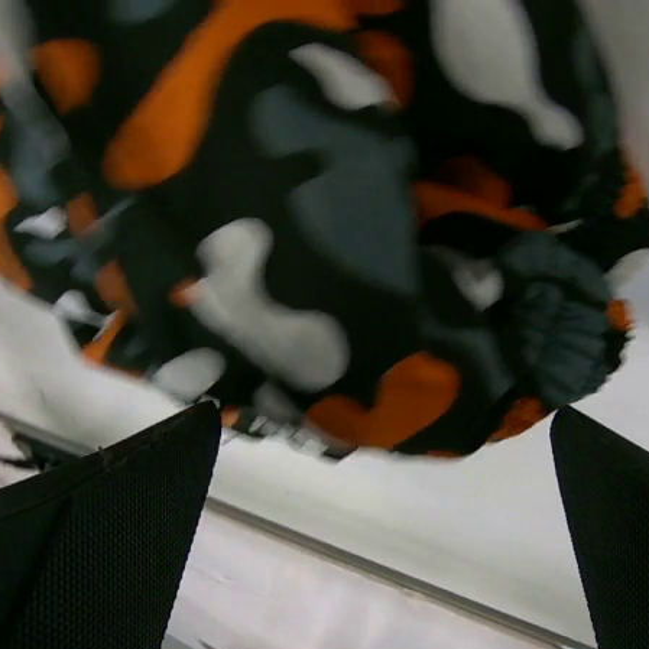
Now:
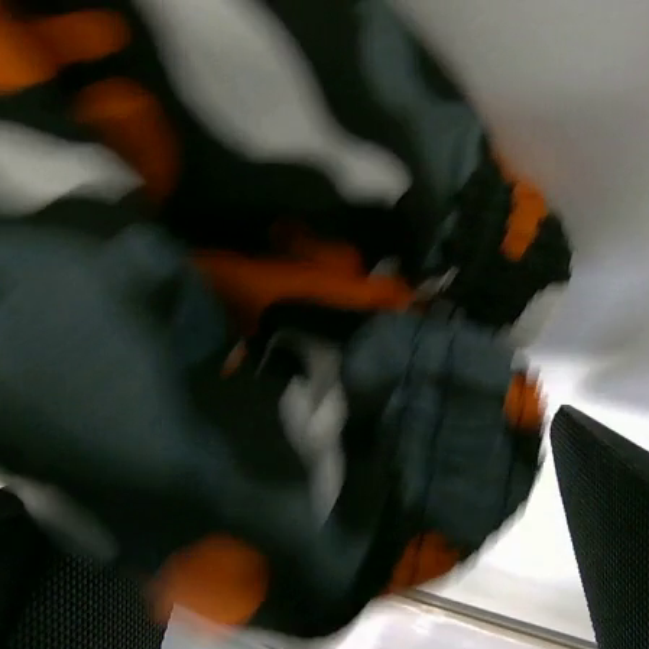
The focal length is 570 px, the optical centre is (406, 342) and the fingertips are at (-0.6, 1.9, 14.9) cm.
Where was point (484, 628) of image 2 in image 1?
[462, 614]
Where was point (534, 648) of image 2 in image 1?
[509, 639]
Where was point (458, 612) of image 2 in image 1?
[430, 595]
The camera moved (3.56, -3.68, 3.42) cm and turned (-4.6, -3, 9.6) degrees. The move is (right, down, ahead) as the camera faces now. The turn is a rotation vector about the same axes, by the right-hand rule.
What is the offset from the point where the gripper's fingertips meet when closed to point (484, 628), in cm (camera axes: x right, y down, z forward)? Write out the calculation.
Same point in image 1: (462, 614)
Lens distortion: small
Without the rotation = (462, 614) rotated by (4.6, 3, -9.6) degrees = (530, 547)
Disparity in y = 547 - 628 = -81 px
Pixels from centre = 547 - 342 = 205 px
Depth = (focal length * move down - pixels from centre * move ahead) / disparity = (570 * (-3.68) - 205 * 3.42) / (-81) = (-2097.6 - 701.1) / (-81) = -2798.7 / (-81) = 34.6 cm
Right of the camera ≈ 4.8 cm
Down from the camera ≈ 17.5 cm
Offset = (right, down, depth) - fingertips = (4.8, 17.5, 34.6) - (-0.6, 1.9, 14.9) = (5.4, 15.6, 19.7) cm
Between the fingers? no
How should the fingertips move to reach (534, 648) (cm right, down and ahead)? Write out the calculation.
Same point in image 1: (509, 639)
Lens distortion: small
Without the rotation = (509, 639) rotated by (4.6, 3, -9.6) degrees = (579, 564)
Disparity in y = 564 - 648 = -84 px
Pixels from centre = 564 - 342 = 222 px
Depth = (focal length * move down - pixels from centre * move ahead) / disparity = (570 * (-3.68) - 222 * 3.42) / (-84) = (-2097.6 - 759.24) / (-84) = -2856.84 / (-84) = 34.0 cm
Right of the camera ≈ 7.7 cm
Down from the camera ≈ 18.5 cm
Offset = (right, down, depth) - fingertips = (7.7, 18.5, 34.0) - (-0.6, 1.9, 14.9) = (8.3, 16.6, 19.1) cm
Between the fingers? no
